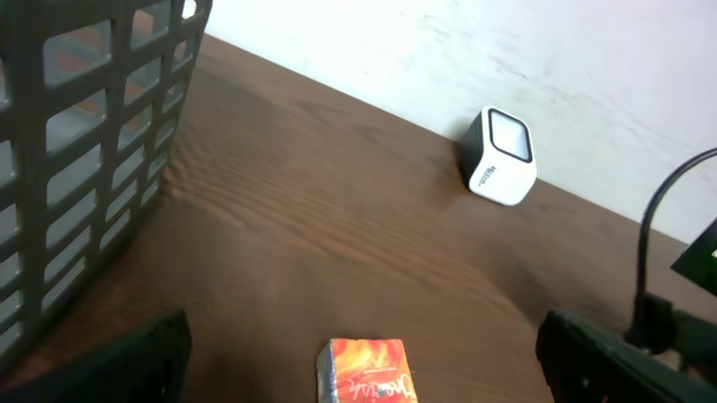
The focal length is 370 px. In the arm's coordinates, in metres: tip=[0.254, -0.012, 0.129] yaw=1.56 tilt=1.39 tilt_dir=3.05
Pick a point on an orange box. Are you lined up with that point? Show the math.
Orange box: at (362, 365)
Going straight down, the gripper lands: below the image
Gap right in the image ~ 0.052 m
Gap up in the image ~ 0.057 m
Image right, in the arm's axes = (cos(yaw), sin(yaw)) = (cos(1.56), sin(1.56)) = (0.011, 1.000)
Image up, in the arm's axes = (-sin(yaw), cos(yaw)) = (-1.000, 0.011)
Move = gap right * image right + gap up * image up = 0.052 * (0.011, 1.000) + 0.057 * (-1.000, 0.011) = (-0.056, 0.053) m
New position = tip + move = (0.254, -0.012) + (-0.056, 0.053) = (0.198, 0.041) m
Distance to move = sqrt((-0.056)**2 + 0.053**2) = 0.077 m
Lined up (within 0.02 m)? 0.077 >= 0.02, so no
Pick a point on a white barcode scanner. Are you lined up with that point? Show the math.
White barcode scanner: at (499, 171)
Going straight down, the gripper lands: below the image
Gap right in the image ~ 0.237 m
Gap up in the image ~ 0.350 m
Image right, in the arm's axes = (cos(yaw), sin(yaw)) = (cos(1.56), sin(1.56)) = (0.011, 1.000)
Image up, in the arm's axes = (-sin(yaw), cos(yaw)) = (-1.000, 0.011)
Move = gap right * image right + gap up * image up = 0.237 * (0.011, 1.000) + 0.350 * (-1.000, 0.011) = (-0.347, 0.241) m
New position = tip + move = (0.254, -0.012) + (-0.347, 0.241) = (-0.093, 0.229) m
Distance to move = sqrt((-0.347)**2 + 0.241**2) = 0.422 m
Lined up (within 0.02 m)? 0.422 >= 0.02, so no
